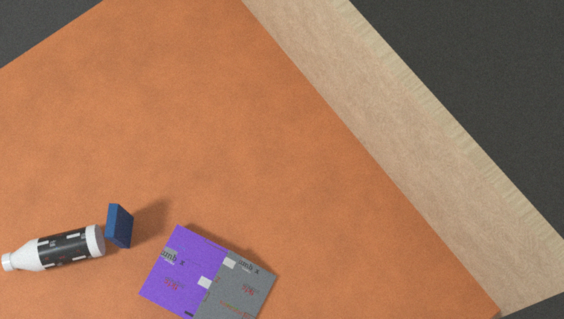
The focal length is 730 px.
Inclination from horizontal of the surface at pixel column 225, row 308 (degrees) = 22°
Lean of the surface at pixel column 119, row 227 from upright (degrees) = 0°
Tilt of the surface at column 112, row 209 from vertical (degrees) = 90°
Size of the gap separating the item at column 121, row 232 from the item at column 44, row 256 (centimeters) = 2.5 cm
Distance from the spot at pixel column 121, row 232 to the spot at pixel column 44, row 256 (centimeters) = 13.2 cm
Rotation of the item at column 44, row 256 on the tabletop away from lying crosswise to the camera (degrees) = 13°
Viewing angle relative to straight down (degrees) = 18°
